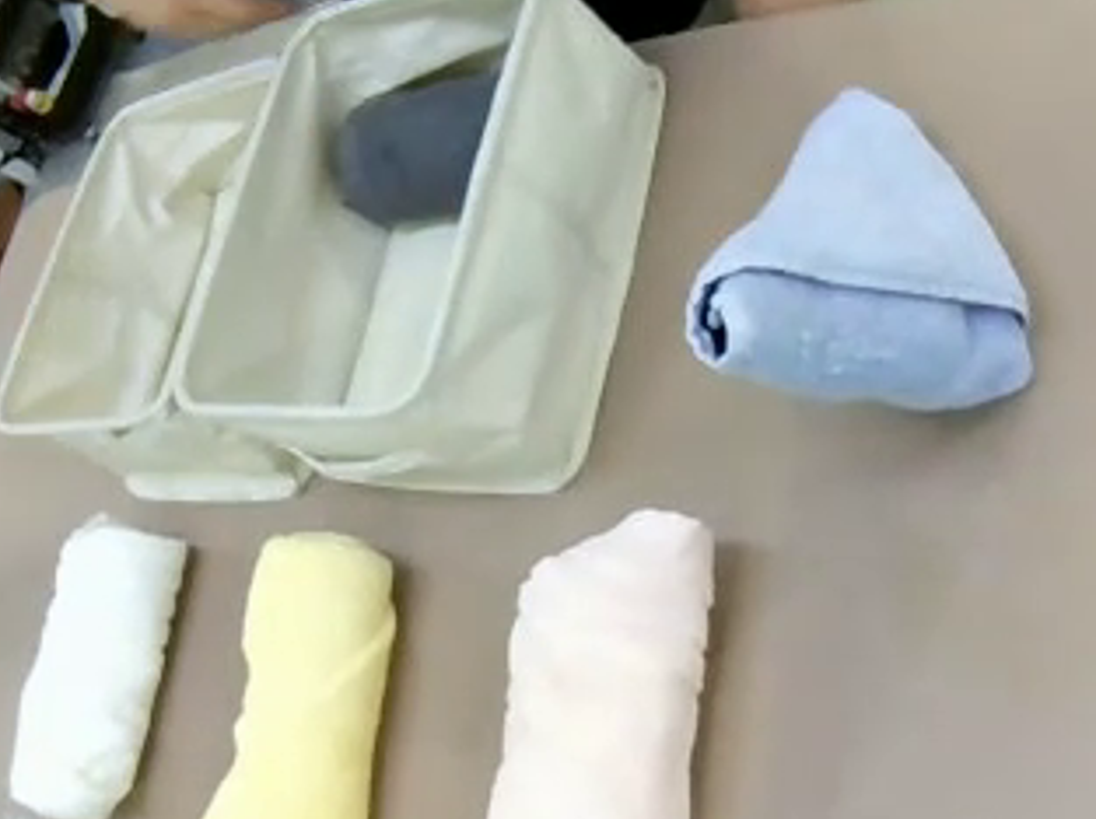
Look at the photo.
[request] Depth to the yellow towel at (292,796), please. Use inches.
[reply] About 26.9in.
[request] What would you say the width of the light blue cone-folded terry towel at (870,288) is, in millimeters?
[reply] Maybe 141mm.
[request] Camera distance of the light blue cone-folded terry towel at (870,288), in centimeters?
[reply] About 50.7cm.
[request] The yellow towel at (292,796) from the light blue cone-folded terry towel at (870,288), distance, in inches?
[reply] About 16.4in, straight-line.
